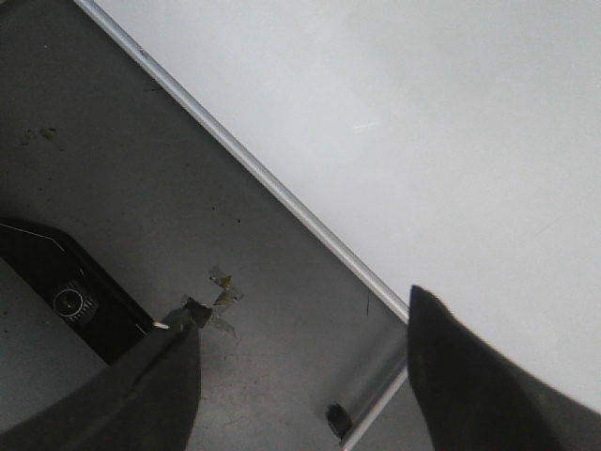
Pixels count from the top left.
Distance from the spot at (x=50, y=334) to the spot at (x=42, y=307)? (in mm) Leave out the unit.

65

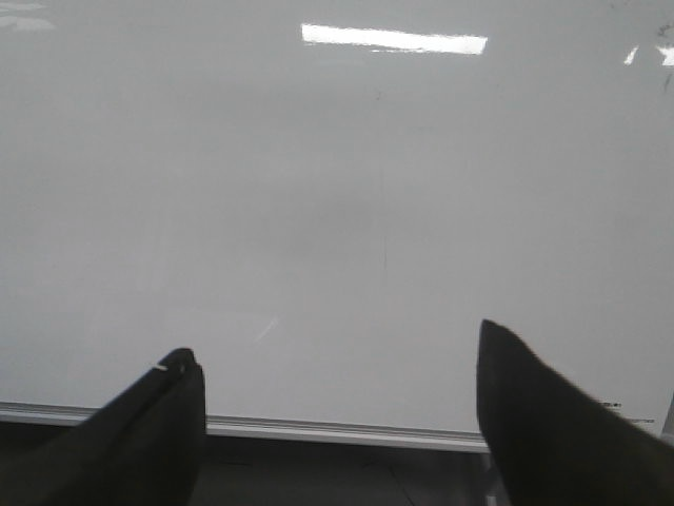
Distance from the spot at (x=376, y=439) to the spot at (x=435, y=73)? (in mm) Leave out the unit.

288

